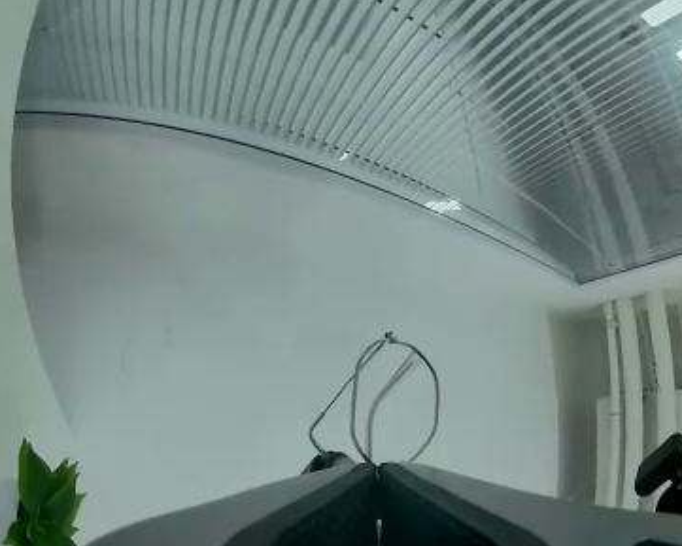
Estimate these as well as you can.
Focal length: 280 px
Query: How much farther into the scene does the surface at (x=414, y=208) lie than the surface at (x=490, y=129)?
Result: Approx. 20.9 centimetres
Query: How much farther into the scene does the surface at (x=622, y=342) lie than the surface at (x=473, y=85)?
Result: Approx. 59.7 centimetres
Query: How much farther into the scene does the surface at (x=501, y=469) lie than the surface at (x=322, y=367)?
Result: Approx. 14.3 centimetres
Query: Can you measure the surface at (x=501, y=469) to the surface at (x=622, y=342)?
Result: Approx. 88.6 centimetres
